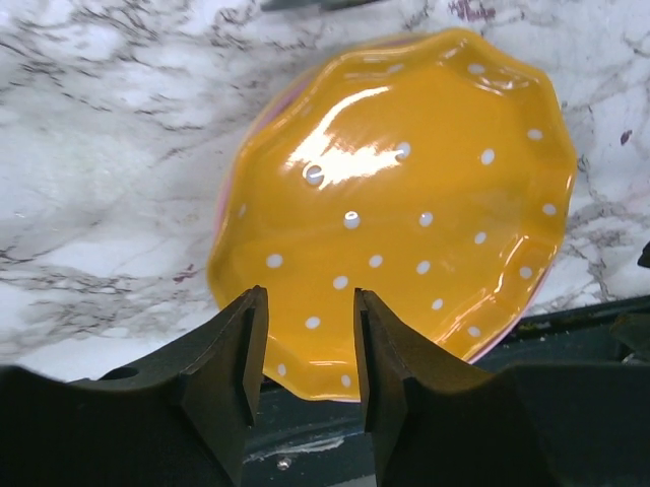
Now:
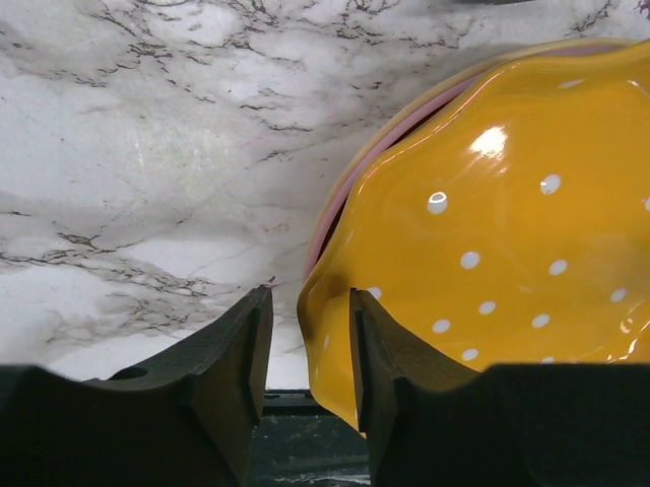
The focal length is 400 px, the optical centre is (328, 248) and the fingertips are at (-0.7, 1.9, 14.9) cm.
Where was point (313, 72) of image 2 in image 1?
[196, 77]
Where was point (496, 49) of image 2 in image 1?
[347, 47]
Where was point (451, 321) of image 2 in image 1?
[348, 276]
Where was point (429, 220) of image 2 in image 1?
[308, 191]
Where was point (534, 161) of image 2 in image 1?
[385, 132]
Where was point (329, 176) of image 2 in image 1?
[226, 166]
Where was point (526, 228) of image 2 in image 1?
[392, 188]
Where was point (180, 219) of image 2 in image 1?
[94, 221]
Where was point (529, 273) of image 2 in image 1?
[403, 227]
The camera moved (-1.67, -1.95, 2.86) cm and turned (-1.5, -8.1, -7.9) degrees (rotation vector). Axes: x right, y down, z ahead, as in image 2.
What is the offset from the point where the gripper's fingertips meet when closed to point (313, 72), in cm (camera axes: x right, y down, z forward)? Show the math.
Match in image 1: (196, 77)
Lens distortion: small
Corrected for the turn = (196, 77) rotated by (1.5, 8.1, 7.9) degrees = (280, 58)
Parallax in x = 280 − 313 = -33 px
Pixels from centre = 280 − 328 = -48 px
Depth = (focal length × move right − pixels from centre × move ahead) / parallax = (400 × (-1.67) − (-48) × 2.86) / (-33) = (-668 − (-137.28)) / (-33) = -530.72 / (-33) = 16.1 cm
Right of the camera = (x − centre x) × depth / focal length = (313 − 328) × 16.1 / 400 = -0.6 cm
Down from the camera = (y − centre y) × depth / focal length = (72 − 248) × 16.1 / 400 = -7.1 cm
From the fingertips = (right, down, depth) − fingertips = (-0.6, -7.1, 16.1) − (-0.7, 1.9, 14.9) = (0.1, -9.0, 1.2) cm
If I closed now, would that point be between the fingertips? no
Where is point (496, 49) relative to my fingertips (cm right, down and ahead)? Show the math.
Match in image 1: (347, 47)
Lens distortion: small
Corrected for the turn = (347, 47) rotated by (1.5, 8.1, 7.9) degrees = (434, 38)
Parallax in x = 434 − 496 = -62 px
Pixels from centre = 434 − 328 = 106 px
Depth = (focal length × move right − pixels from centre × move ahead) / parallax = (400 × (-1.67) − 106 × 2.86) / (-62) = (-668 − 303.16) / (-62) = -971.16 / (-62) = 15.7 cm
Right of the camera = (x − centre x) × depth / focal length = (496 − 328) × 15.7 / 400 = 6.6 cm
Down from the camera = (y − centre y) × depth / focal length = (49 − 248) × 15.7 / 400 = -7.8 cm
From the fingertips = (right, down, depth) − fingertips = (6.6, -7.8, 15.7) − (-0.7, 1.9, 14.9) = (7.3, -9.7, 0.8) cm
If I closed now, would that point be between the fingertips? no
